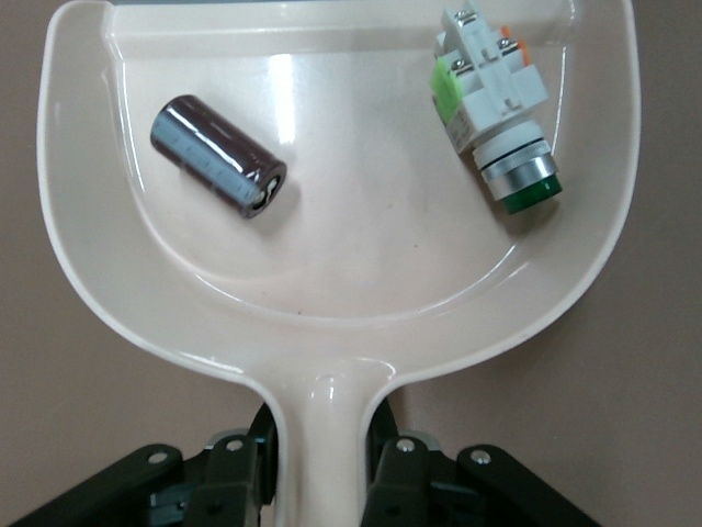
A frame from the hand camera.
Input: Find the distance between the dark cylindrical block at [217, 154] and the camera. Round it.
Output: 19 centimetres.
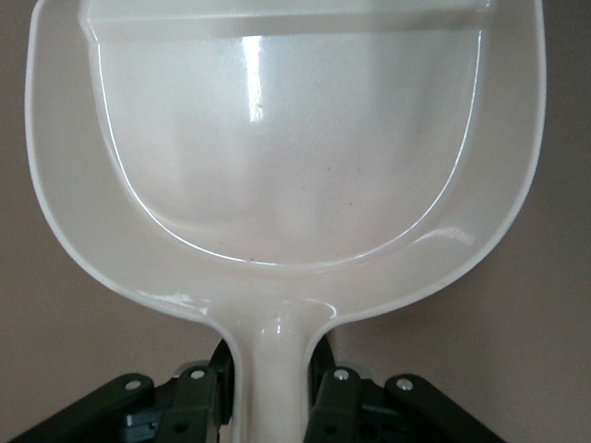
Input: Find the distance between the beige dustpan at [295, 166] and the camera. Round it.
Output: 20 centimetres.
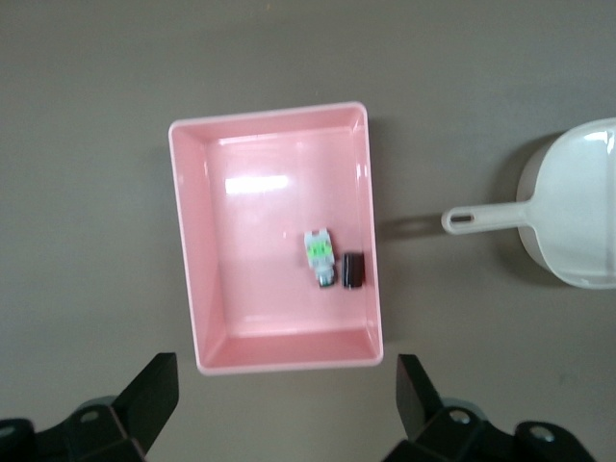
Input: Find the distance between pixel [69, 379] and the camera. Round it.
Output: 60 centimetres.
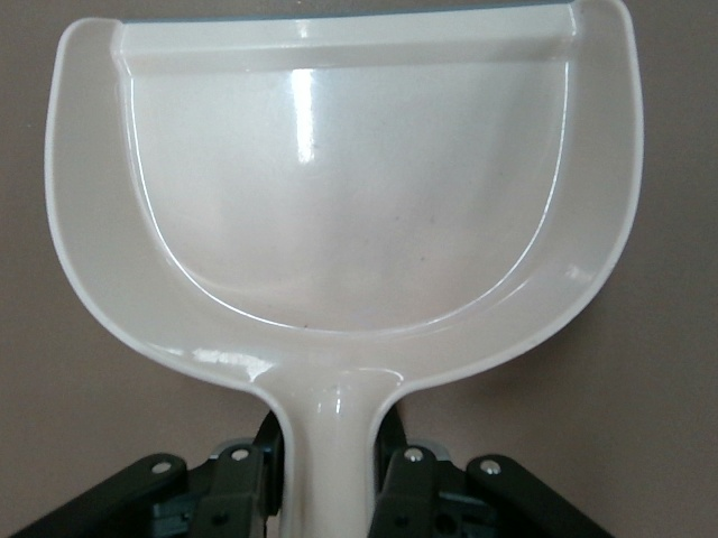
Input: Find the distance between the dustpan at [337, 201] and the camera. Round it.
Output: 20 centimetres.
